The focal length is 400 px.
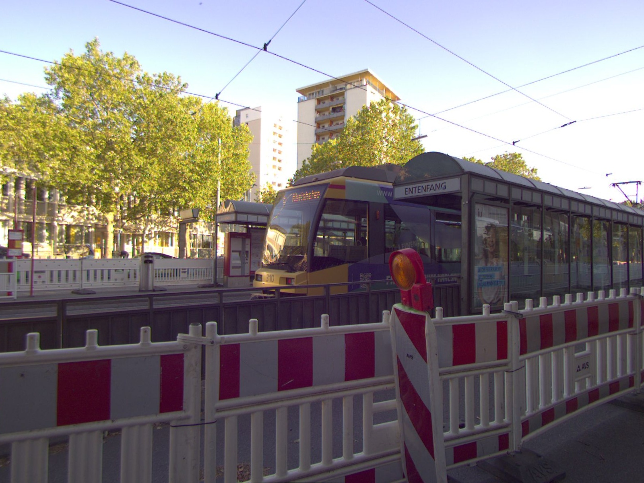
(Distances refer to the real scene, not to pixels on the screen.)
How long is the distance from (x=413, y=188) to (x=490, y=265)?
6.29ft

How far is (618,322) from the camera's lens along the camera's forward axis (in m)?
3.95

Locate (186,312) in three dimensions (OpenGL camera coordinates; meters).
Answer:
(-3.14, -1.58, -9.02)

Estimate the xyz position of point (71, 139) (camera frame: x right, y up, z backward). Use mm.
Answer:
(-16989, 6666, -26018)

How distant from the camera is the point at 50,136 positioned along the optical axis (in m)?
25.7

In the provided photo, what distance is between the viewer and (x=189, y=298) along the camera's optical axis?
11.4 metres

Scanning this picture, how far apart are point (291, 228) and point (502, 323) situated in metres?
5.17

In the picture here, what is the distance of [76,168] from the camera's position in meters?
30.9

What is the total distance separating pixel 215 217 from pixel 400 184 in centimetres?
866

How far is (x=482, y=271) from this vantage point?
23.3 ft

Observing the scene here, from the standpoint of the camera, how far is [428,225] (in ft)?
31.9

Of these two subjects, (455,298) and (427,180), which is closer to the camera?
(455,298)

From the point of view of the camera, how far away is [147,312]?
895cm

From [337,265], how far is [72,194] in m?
30.8

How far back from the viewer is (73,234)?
126ft

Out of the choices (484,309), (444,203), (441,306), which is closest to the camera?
(441,306)

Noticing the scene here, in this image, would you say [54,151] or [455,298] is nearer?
[455,298]

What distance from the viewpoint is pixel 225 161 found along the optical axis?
130 feet

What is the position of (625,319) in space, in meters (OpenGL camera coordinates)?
(2.97, -0.73, -4.05)

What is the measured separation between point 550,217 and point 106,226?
108 ft

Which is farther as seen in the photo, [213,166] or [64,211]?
[64,211]

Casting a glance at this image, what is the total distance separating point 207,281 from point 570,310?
12923mm

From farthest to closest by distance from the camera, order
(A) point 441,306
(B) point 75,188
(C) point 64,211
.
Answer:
(C) point 64,211, (B) point 75,188, (A) point 441,306
